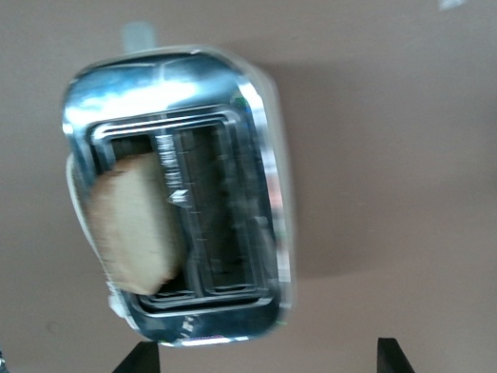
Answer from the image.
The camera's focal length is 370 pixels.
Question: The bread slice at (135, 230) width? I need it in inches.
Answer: 2.5 inches.

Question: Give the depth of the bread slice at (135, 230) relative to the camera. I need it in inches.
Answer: 11.0 inches.

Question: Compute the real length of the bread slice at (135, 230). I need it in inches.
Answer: 4.1 inches.

